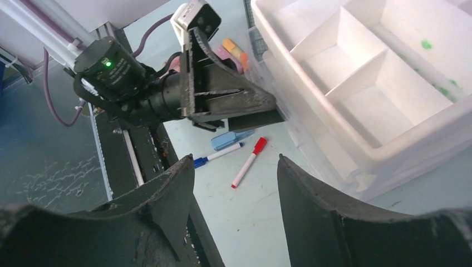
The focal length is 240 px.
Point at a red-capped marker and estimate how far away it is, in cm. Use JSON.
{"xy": [261, 143], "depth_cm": 43.9}
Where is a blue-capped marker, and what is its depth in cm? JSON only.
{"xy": [200, 161], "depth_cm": 45.7}
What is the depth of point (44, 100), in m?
0.68
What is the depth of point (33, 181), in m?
0.55
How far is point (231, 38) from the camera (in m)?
0.60
